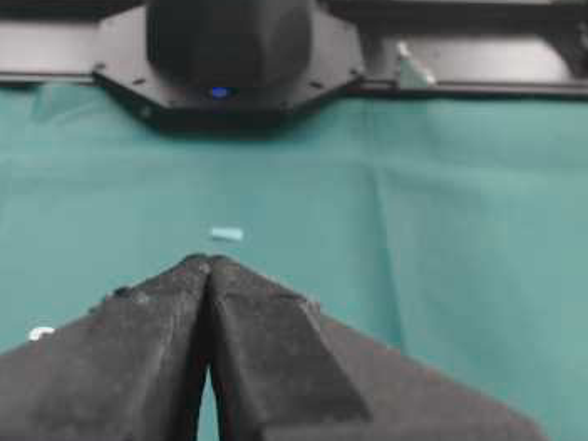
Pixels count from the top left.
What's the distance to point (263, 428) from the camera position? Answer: 2.5 in
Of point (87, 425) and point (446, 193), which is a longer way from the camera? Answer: Point (446, 193)
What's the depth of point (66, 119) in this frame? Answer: 28.2 in
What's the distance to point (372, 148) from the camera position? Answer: 28.2 in
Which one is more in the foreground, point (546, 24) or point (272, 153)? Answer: Point (272, 153)
